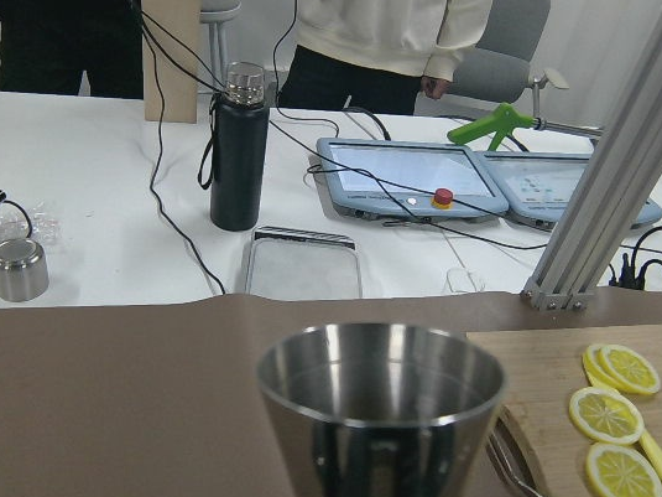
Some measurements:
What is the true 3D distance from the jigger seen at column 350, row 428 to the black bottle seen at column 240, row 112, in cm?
58.2 centimetres

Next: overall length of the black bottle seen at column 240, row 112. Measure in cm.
23.1 centimetres

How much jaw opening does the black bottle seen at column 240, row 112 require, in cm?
6.7 centimetres

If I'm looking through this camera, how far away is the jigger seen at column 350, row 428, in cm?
20.0 centimetres

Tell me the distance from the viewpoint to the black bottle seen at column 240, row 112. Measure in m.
0.721 metres

